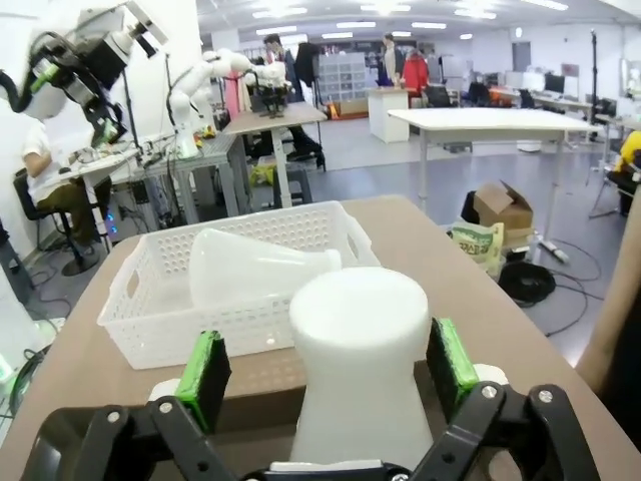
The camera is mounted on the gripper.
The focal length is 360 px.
[request] How far does pixel (543, 84) lie from the point of view of this shot? Tell me briefly.
[reply] Close to 502 cm.
[request] Order pixel (521, 88) and pixel (122, 176) by distance to the camera: which is closest? Answer in a sentence.
[reply] Pixel (122, 176) is closer to the camera.
[request] What distance separates pixel (377, 142) from the camera? Tell me briefly.
[reply] Close to 506 cm.
[request] What's the range from the camera to pixel (267, 164)? Answer in a sentence.
[reply] The camera is 376 cm from pixel (267, 164).
[request] Based on this photo, what's the distance between pixel (122, 176) and pixel (267, 164)? Answer in a sentence.
[reply] The distance is about 185 cm.
[request] Find the distance between pixel (258, 455) and the camera. Tell me briefly.
[reply] About 25 cm from the camera.
[request] What's the range from the camera to pixel (217, 214)? Tell me briefly.
[reply] Approximately 253 cm.
